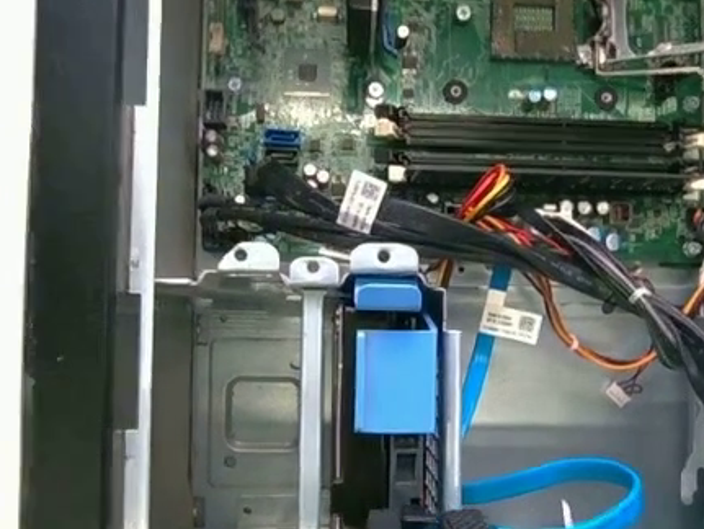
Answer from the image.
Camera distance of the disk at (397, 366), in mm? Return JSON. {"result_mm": 164}
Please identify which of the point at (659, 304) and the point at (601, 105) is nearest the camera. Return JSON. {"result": "point at (659, 304)"}
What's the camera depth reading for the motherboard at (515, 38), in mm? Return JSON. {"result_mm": 315}
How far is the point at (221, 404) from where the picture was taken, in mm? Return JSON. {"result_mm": 313}
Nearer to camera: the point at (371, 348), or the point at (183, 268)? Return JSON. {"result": "point at (371, 348)"}
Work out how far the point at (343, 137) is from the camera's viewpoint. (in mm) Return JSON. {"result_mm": 310}
